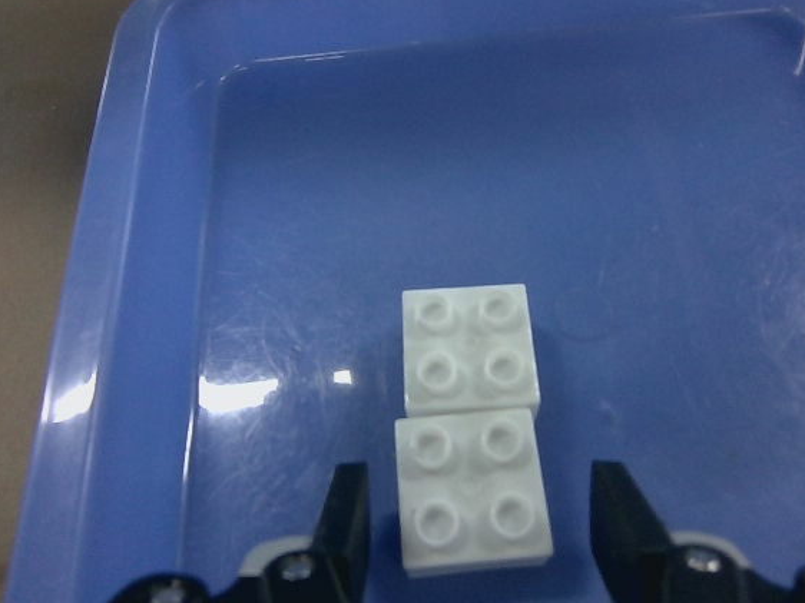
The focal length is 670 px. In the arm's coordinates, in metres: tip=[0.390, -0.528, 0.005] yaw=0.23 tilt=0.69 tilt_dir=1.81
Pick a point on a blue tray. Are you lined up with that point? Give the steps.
Blue tray: at (616, 115)
Where the gripper would land if it went straight down: (478, 499)
Error right in the picture ≈ 0.054 m
Error up in the picture ≈ 0.126 m
Picture right, in the arm's axes = (cos(yaw), sin(yaw)) = (cos(0.23), sin(0.23)) = (0.974, 0.228)
Picture up, in the arm's axes = (-sin(yaw), cos(yaw)) = (-0.228, 0.974)
Move = error right × picture right + error up × picture up = 0.054 × (0.974, 0.228) + 0.126 × (-0.228, 0.974) = (0.024, 0.135) m
New position = tip + move = (0.390, -0.528) + (0.024, 0.135) = (0.414, -0.393) m
Distance to move = √(0.024² + 0.135²) = 0.137 m
Lined up (within 0.02 m)? 0.137 ≥ 0.02, so no
